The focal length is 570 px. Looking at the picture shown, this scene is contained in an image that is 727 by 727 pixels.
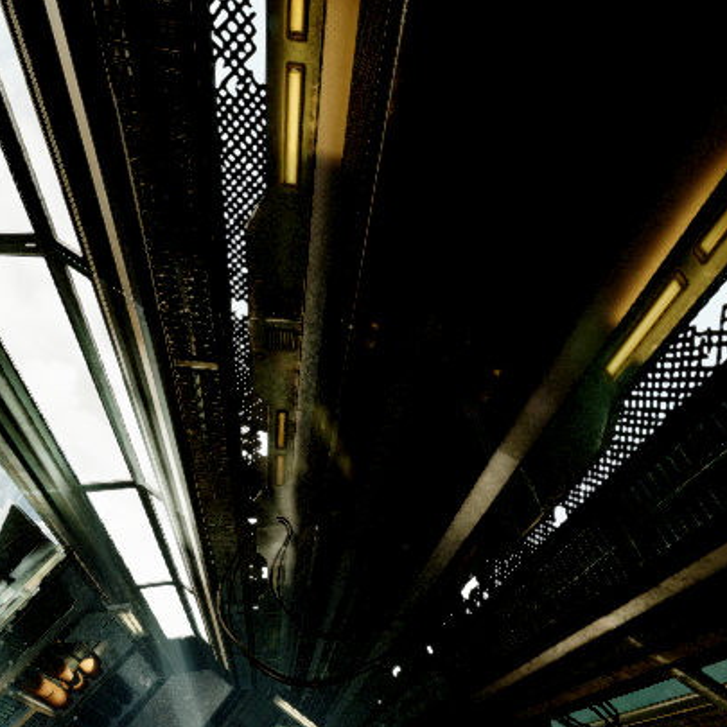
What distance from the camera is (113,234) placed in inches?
151

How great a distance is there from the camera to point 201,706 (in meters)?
14.5

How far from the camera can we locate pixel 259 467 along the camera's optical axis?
6012 mm

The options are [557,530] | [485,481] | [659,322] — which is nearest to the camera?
[659,322]

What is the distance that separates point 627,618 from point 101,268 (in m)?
4.06

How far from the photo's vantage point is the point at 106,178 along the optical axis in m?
3.50

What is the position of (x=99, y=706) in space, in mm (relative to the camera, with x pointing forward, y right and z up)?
(12543, -6015, -7874)

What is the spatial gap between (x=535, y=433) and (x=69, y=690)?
12.0 metres

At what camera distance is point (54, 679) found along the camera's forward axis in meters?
10.3

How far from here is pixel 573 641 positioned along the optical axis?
3450 mm

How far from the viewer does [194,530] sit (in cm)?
707

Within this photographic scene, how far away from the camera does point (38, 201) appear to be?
4165 millimetres

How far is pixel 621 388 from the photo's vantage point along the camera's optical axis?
278 centimetres

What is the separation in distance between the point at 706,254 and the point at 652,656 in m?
2.28

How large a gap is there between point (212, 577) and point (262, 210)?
20.8 ft

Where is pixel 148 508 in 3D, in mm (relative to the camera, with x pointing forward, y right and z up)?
(7663, -2858, -1989)

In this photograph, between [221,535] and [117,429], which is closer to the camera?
[117,429]

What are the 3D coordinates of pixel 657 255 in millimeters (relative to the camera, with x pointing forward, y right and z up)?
(2491, 1277, 448)

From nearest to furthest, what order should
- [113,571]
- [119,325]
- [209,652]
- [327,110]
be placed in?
[327,110], [119,325], [113,571], [209,652]

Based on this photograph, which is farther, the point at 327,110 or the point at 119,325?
the point at 119,325

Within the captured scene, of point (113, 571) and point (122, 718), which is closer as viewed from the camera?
point (113, 571)

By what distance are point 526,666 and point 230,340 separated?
11.0ft

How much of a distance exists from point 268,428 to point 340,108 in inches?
119
